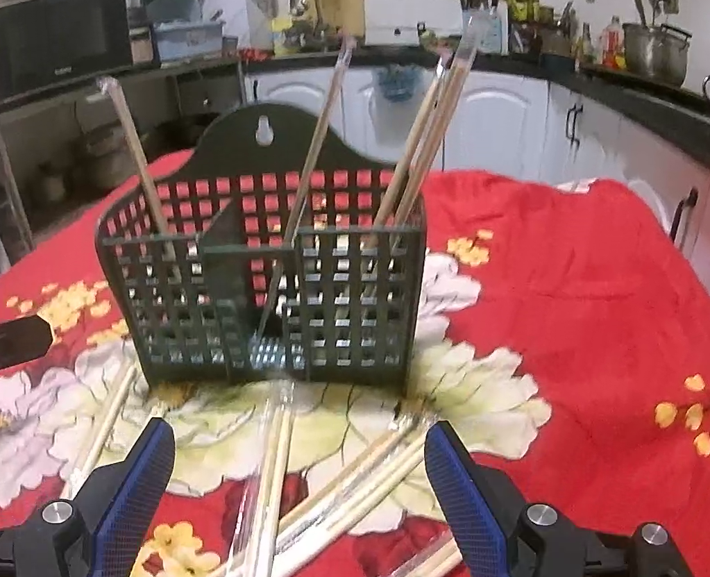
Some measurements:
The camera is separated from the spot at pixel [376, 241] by 8.1 inches.
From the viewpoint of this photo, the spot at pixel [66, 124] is 47.4 inches away.
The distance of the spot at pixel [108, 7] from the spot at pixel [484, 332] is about 45.7 inches.
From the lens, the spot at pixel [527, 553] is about 2.6 inches away.
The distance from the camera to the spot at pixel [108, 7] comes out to 31.3 inches.
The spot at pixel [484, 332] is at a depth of 11.6 inches.
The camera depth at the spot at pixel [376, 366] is 9.8 inches.
